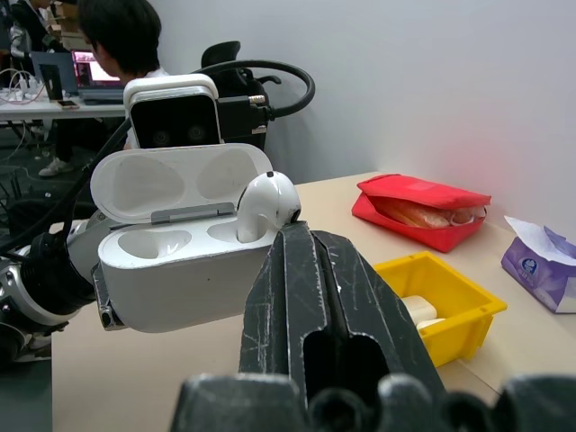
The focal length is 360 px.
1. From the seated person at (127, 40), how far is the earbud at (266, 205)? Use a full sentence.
distance from the seated person at (127, 40) to the earbud at (266, 205) is roughly 40 inches
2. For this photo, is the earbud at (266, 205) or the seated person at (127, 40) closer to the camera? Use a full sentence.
Between the earbud at (266, 205) and the seated person at (127, 40), the one closer to the camera is the earbud.
